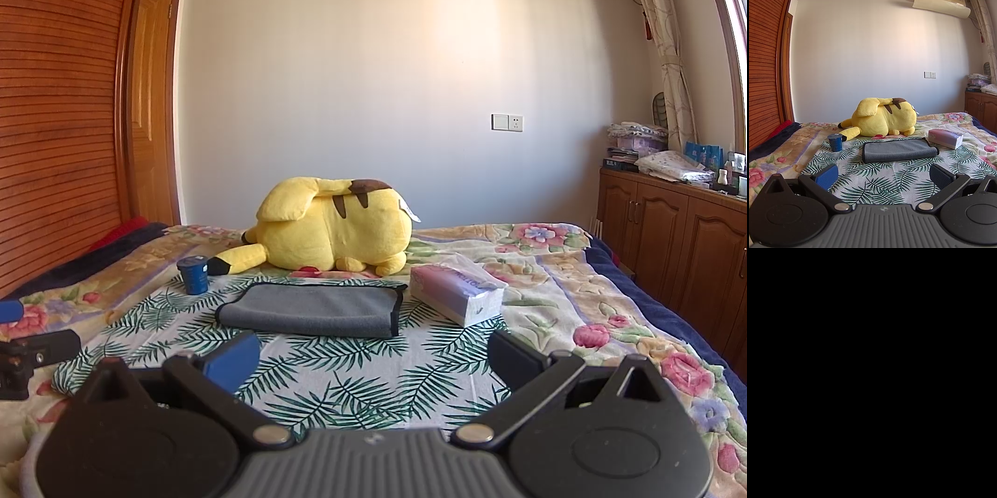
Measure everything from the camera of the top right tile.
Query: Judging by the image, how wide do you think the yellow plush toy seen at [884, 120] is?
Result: About 208 mm, judging by the image.
